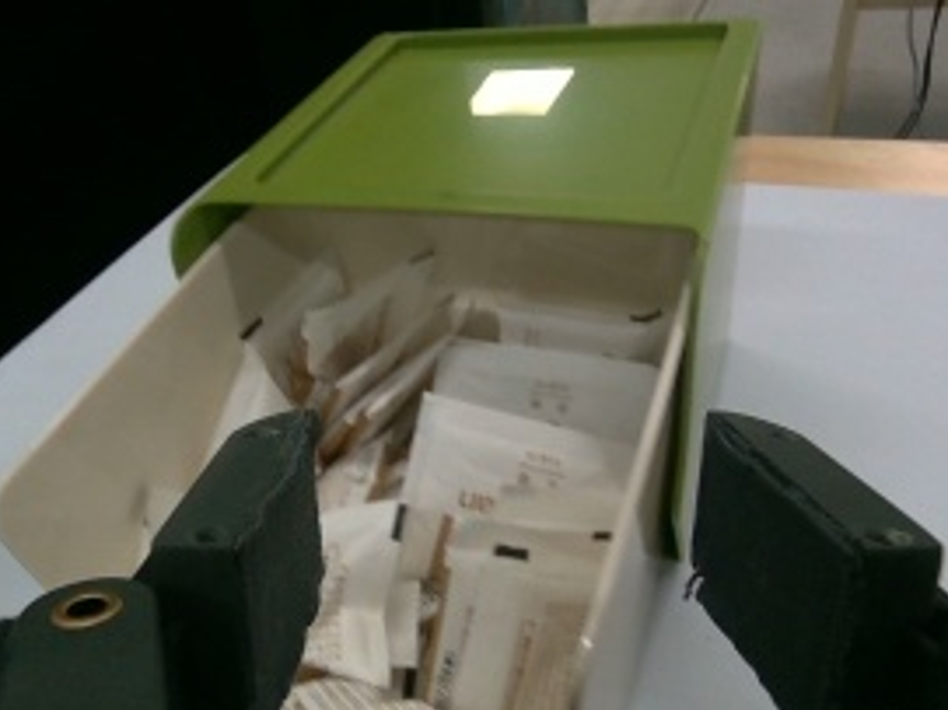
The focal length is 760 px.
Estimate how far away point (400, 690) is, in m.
0.180
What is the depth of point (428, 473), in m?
0.199
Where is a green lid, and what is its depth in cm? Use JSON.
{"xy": [383, 145], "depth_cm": 22.4}
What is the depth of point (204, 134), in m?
1.130
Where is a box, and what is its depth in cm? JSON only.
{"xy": [568, 201], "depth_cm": 17.7}
